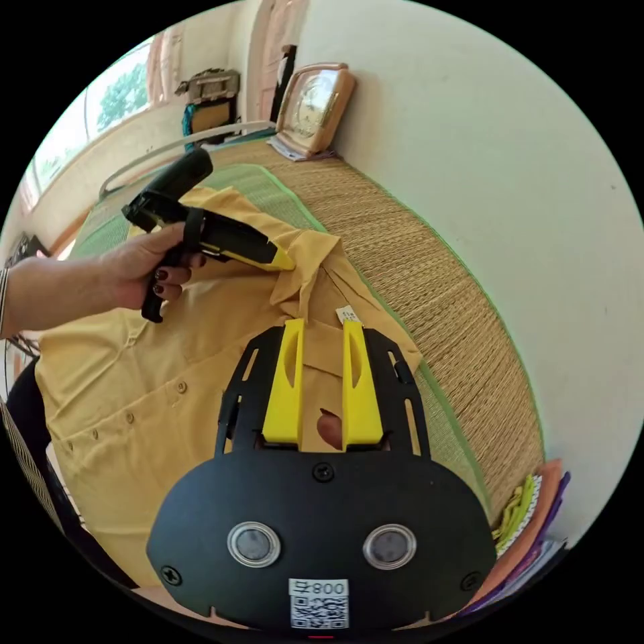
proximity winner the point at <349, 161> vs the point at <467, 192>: point at <467, 192>
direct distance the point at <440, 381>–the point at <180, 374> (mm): 377
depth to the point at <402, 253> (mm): 344
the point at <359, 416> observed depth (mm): 65
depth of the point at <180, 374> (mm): 201
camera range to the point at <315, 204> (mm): 373
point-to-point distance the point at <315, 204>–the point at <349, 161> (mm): 317
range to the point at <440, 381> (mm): 253
